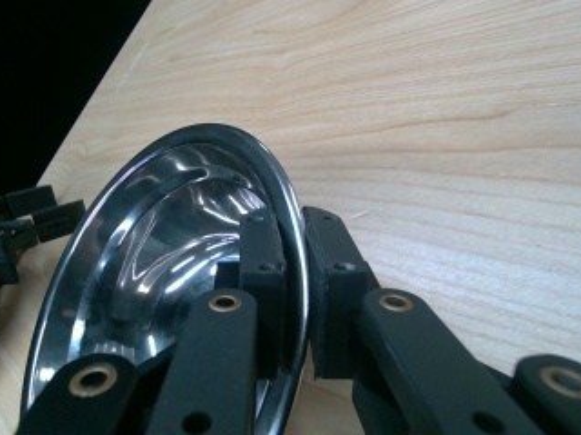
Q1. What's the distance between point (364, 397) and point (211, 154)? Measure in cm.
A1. The distance is about 11.5 centimetres.

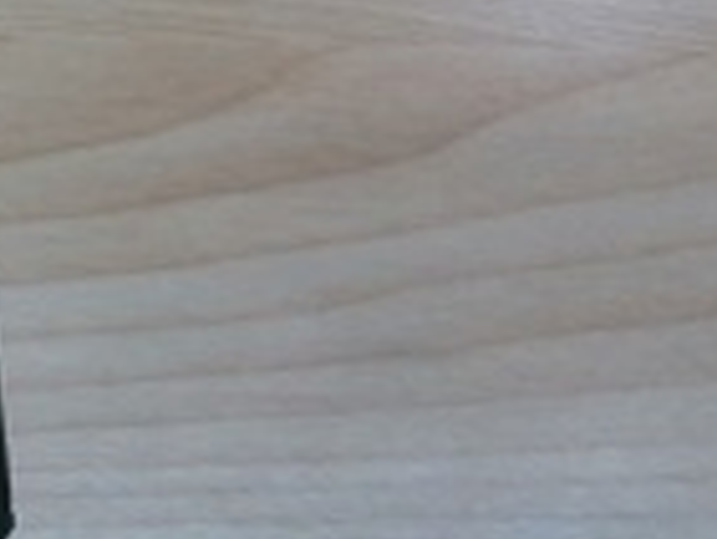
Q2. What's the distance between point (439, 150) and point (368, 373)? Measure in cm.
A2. The distance is about 3.7 centimetres.

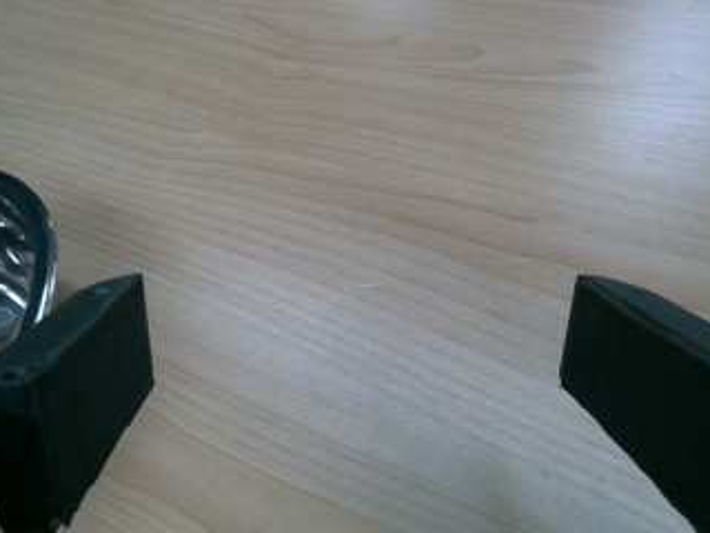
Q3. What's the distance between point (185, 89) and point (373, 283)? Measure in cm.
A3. The distance is about 15.8 centimetres.

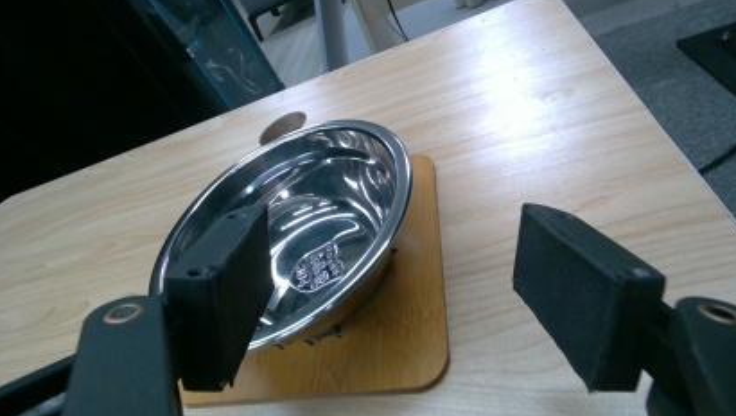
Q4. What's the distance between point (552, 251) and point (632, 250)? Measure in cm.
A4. The distance is about 9.5 centimetres.

